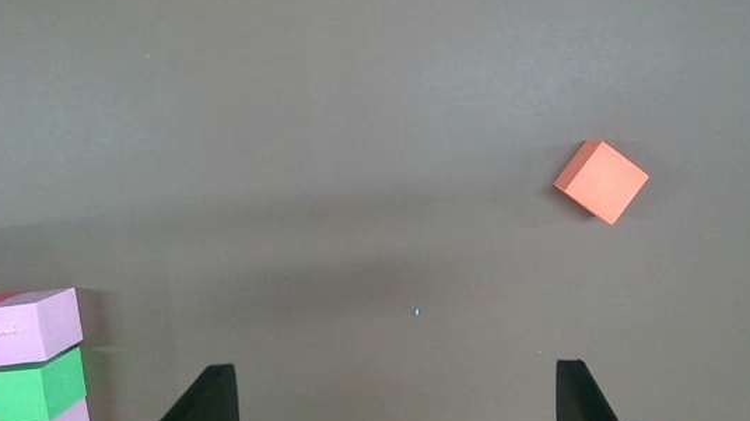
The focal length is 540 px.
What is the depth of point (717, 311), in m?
0.60
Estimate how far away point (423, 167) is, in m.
0.60
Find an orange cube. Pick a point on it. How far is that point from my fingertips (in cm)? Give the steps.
Where the fingertips would meet: at (397, 371), depth ≈ 16.4 cm
Orange cube: at (602, 181), depth ≈ 53.3 cm
Forward = object depth - fingertip depth = 53.3 - 16.4 = 36.9 cm
Right of the fingertips ≈ 17.8 cm
Down from the fingertips ≈ -5.3 cm
Distance = √(forward² + right² + down²) = √(36.9² + 17.8² + (-5.3)²) = 41.3 cm
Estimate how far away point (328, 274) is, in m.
0.61
